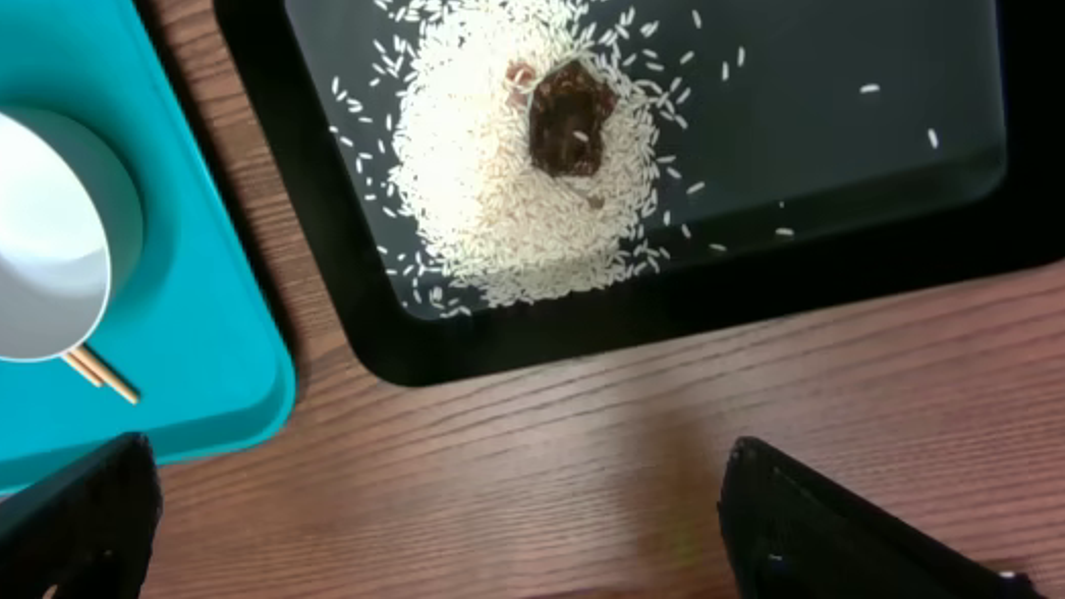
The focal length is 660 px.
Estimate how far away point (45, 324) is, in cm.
31.4
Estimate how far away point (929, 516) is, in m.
0.303
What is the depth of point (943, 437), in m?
0.288
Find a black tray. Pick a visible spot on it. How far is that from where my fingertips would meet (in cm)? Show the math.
Where the fingertips would meet: at (435, 472), depth ≈ 9.5 cm
Black tray: at (911, 225), depth ≈ 25.4 cm
Forward = object depth − fingertip depth = 25.4 − 9.5 = 15.9 cm
Right of the fingertips ≈ 18.4 cm
Down from the fingertips ≈ -3.7 cm
Total distance = √(forward² + right² + down²) = √(15.9² + 18.4² + (-3.7)²) = 24.6 cm
